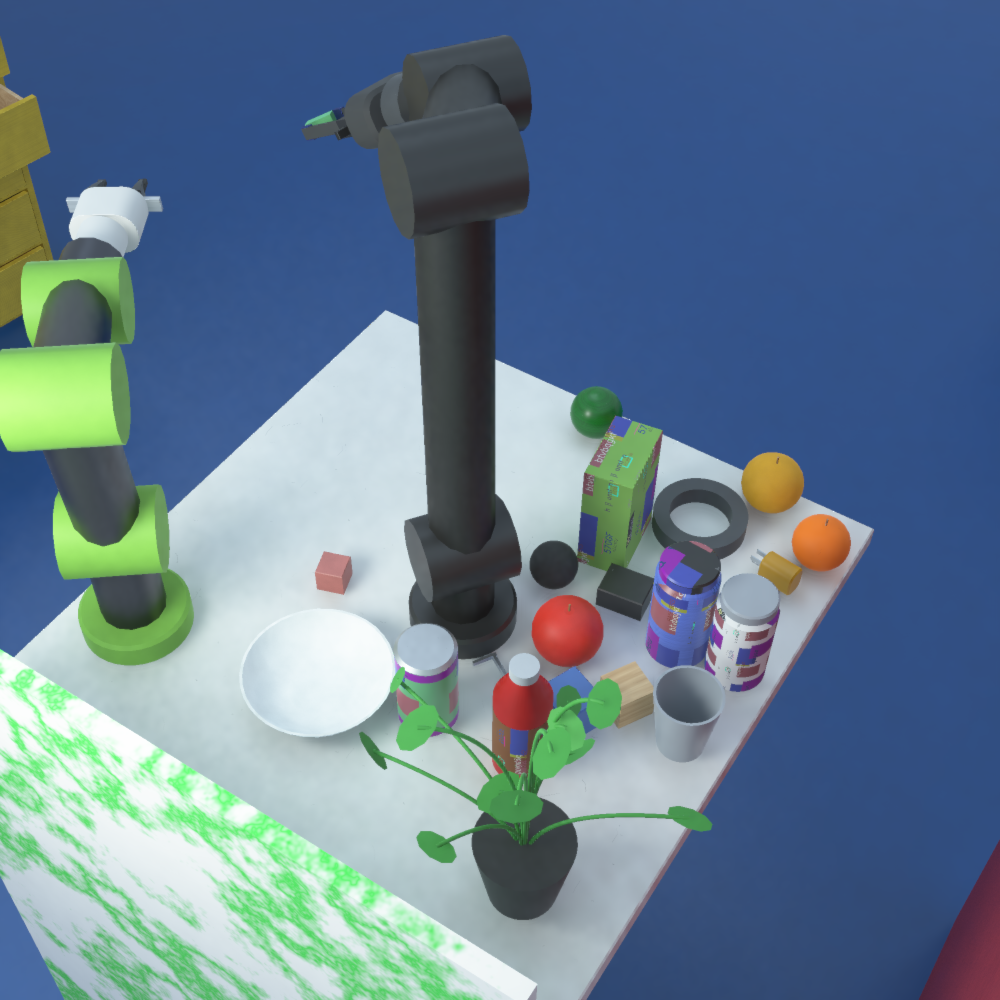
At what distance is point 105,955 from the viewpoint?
1751mm

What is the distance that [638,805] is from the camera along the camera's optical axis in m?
1.495

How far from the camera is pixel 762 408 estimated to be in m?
2.943

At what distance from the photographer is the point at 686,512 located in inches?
69.51

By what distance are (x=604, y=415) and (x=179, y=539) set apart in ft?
1.773

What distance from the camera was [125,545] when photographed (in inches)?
58.37

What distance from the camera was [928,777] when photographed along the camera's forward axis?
2.371 metres

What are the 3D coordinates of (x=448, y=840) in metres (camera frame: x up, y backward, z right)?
(-0.300, -1.273, -0.045)

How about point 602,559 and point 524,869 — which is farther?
point 602,559

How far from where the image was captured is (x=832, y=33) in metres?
3.913

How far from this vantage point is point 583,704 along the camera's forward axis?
4.972ft

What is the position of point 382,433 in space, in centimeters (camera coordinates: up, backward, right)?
(8.5, -184.9, -15.0)

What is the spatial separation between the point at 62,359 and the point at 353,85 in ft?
8.498

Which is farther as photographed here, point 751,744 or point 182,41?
point 182,41

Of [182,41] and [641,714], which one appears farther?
[182,41]

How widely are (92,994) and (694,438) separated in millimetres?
1544

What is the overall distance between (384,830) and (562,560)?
37.1 centimetres
